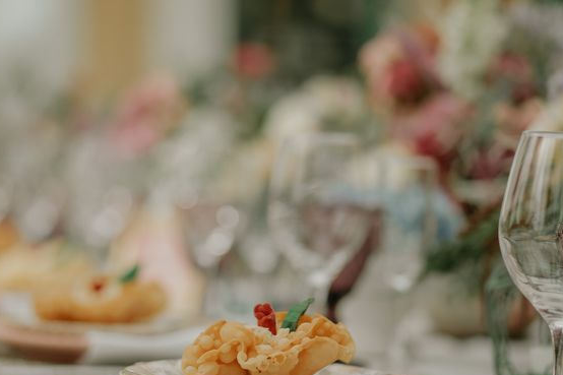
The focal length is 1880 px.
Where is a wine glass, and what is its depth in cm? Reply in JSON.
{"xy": [321, 206], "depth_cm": 188.8}
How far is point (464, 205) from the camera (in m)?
2.14
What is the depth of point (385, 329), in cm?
209.7
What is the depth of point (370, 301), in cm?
210.2
